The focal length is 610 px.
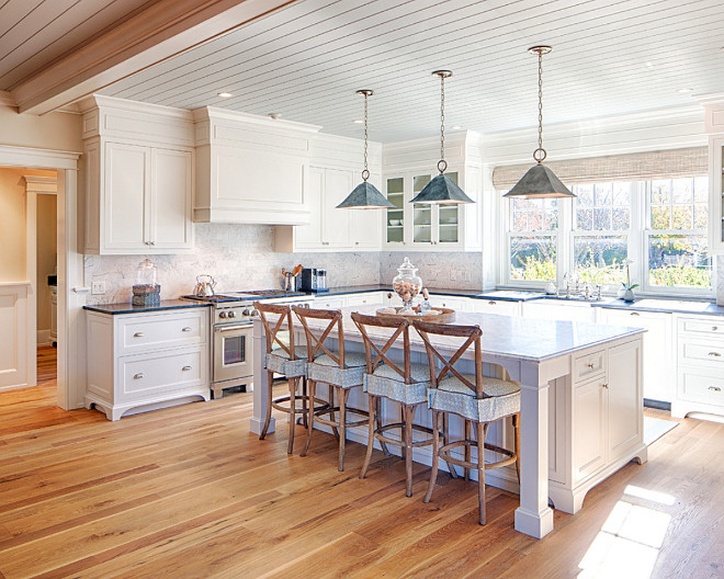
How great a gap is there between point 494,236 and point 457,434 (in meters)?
3.68

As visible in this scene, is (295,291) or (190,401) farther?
(295,291)

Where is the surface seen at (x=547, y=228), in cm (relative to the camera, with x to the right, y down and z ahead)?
(198, -65, 650)

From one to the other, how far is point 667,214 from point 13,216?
6.53 m

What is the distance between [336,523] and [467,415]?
0.84m

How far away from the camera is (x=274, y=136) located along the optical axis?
5816 millimetres

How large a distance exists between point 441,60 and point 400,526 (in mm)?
2793

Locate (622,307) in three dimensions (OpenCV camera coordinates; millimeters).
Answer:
(2214, 154, 5195)

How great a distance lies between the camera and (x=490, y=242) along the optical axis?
682 centimetres

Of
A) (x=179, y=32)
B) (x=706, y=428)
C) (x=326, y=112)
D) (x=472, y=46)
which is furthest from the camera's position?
(x=326, y=112)

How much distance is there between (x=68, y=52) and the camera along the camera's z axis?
3.79 m

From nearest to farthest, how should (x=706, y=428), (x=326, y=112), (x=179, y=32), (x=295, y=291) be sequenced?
(x=179, y=32) → (x=706, y=428) → (x=326, y=112) → (x=295, y=291)

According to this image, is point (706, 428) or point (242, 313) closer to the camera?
point (706, 428)

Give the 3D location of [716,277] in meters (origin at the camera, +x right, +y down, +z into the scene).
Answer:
(3.08, -0.10, 5.30)

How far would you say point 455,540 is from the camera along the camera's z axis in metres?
2.85

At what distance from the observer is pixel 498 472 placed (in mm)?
3479

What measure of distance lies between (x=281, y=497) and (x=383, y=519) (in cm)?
61

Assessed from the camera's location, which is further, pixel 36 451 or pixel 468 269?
pixel 468 269

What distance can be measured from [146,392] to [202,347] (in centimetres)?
61

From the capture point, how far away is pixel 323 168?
6539 mm

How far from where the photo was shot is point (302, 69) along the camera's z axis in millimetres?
4090

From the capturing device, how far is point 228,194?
5.51 meters

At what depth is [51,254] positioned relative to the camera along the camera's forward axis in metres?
8.34
